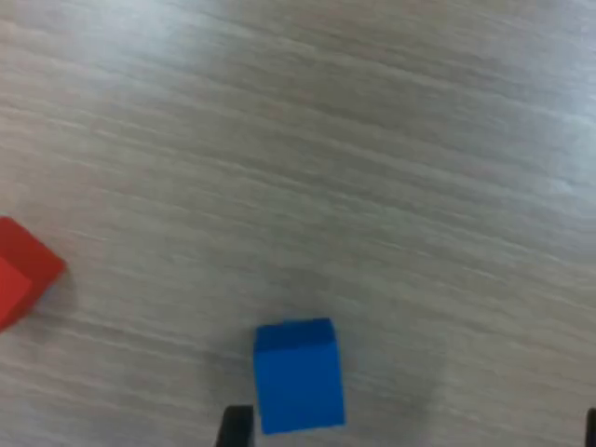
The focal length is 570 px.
After exchanging the two side halves of this picture, would the left half contain the red cube at [30, 267]?
No.
Would light from a torch held at the blue cube at [296, 353] have to travel right or left across the picture to reach the red cube at [30, 267]?
Left.
